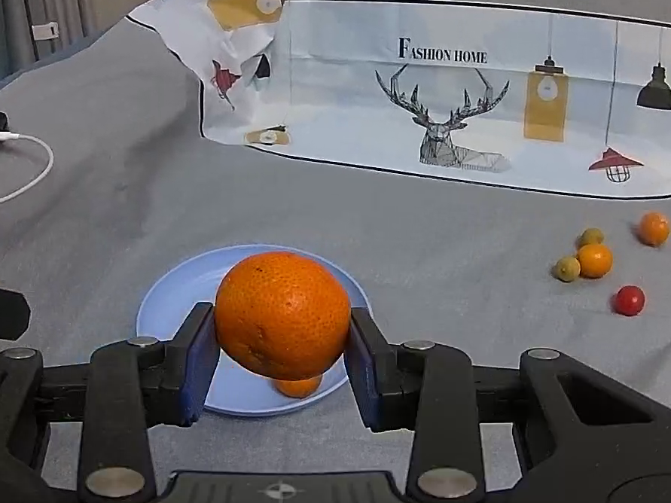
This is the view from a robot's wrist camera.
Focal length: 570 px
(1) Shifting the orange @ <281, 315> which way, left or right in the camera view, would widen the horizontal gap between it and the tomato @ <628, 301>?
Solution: left
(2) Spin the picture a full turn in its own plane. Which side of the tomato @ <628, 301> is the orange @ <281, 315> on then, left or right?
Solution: left
